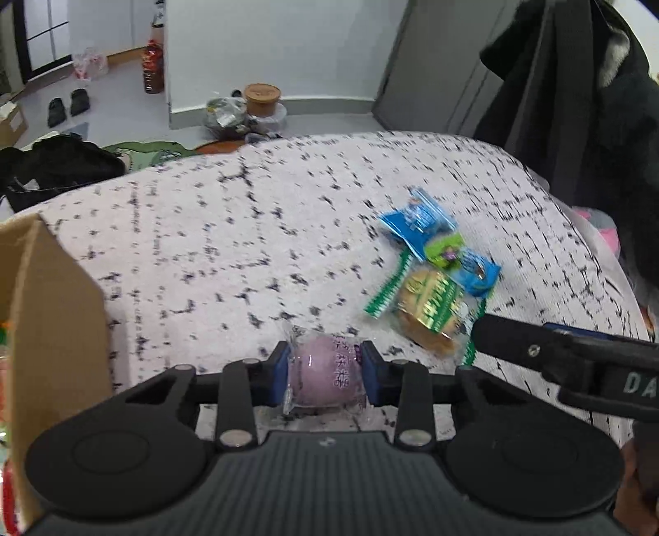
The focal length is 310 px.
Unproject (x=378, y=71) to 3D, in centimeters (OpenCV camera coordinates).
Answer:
(23.8, -91.6, 114.7)

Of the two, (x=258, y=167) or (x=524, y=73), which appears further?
(x=524, y=73)

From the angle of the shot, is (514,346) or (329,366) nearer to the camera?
(514,346)

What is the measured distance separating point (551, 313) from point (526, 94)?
34.9 cm

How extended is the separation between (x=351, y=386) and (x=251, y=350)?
7.4 cm

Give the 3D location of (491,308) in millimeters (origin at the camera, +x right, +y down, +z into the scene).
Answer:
(134, 27, 222)

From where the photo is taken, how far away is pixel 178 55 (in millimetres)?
801

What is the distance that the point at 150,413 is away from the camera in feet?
0.201

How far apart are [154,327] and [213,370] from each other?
0.051 m

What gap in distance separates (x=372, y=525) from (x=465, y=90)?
3.773 feet

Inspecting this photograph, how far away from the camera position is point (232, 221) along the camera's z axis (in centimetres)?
22.9

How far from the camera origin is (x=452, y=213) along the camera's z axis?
250 millimetres

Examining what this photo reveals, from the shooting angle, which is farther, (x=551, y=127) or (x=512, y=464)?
(x=551, y=127)

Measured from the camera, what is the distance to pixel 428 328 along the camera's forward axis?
184 mm

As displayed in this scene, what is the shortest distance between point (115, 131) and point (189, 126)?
0.355 meters

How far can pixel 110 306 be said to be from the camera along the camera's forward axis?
0.178m

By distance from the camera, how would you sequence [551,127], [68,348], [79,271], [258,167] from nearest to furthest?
1. [68,348]
2. [79,271]
3. [258,167]
4. [551,127]

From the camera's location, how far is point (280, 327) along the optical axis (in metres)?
0.191

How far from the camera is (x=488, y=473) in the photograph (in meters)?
0.044

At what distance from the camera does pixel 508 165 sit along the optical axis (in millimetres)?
331

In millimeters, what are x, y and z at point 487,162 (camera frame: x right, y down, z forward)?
(200, -141, 325)

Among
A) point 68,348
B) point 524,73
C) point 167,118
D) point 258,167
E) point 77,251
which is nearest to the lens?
point 68,348

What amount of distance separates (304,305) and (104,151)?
951mm
